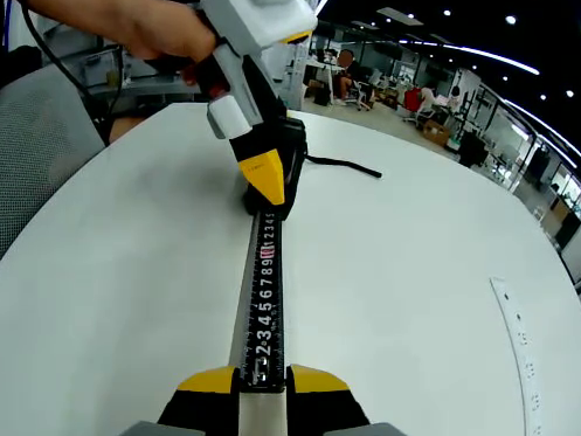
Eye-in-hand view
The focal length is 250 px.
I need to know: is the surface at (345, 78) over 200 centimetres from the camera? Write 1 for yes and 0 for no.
1
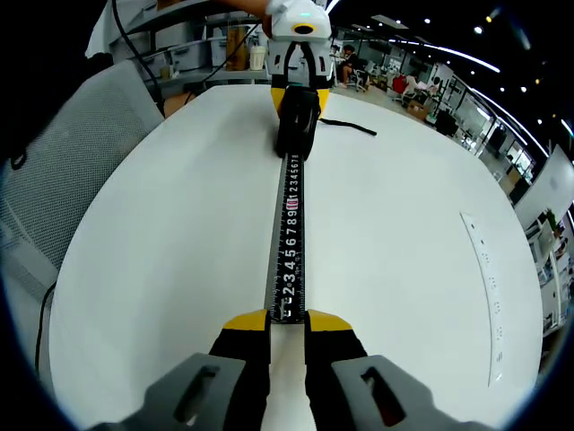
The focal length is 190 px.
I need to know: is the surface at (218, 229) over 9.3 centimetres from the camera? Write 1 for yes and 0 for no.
1
